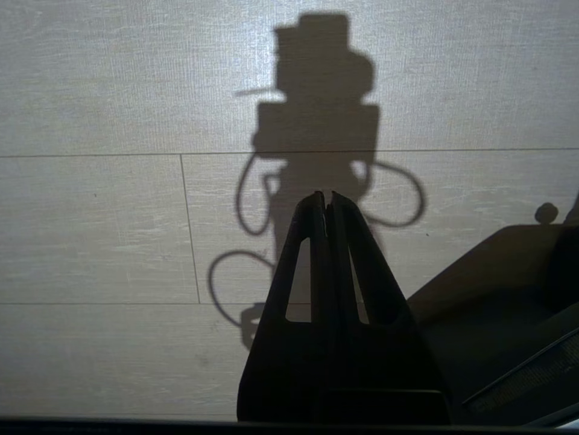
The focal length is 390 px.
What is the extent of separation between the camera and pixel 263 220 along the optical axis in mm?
461

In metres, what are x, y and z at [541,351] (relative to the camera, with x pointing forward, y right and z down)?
(0.296, 0.194, 0.103)

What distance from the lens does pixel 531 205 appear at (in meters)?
0.450

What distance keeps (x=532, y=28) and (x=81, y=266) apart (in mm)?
568

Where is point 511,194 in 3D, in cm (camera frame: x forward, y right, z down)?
(44.5, 25.5, -2.7)

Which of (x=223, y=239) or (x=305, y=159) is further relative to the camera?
(x=223, y=239)

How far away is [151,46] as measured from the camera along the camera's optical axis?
39.5cm

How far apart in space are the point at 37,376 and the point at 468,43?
702 millimetres

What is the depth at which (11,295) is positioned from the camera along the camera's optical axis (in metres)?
0.511

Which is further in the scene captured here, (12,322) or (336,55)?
(12,322)

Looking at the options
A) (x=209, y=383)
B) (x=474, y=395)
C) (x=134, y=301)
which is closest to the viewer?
(x=474, y=395)

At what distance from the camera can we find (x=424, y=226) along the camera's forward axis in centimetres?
46.2

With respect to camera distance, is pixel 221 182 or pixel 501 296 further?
pixel 501 296

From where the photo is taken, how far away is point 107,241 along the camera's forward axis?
1.562ft

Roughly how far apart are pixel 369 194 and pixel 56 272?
15.84 inches

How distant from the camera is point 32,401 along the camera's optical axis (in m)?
0.582

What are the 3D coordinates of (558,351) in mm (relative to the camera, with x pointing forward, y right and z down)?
(285, 200, 99)

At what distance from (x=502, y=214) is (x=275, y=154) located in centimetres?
27.3

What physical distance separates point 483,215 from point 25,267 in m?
0.568

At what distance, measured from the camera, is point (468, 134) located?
1.381ft

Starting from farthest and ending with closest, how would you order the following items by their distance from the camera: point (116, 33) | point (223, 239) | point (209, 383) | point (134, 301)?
point (209, 383), point (134, 301), point (223, 239), point (116, 33)

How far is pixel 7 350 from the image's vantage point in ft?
1.794

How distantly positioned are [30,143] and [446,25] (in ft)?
1.504
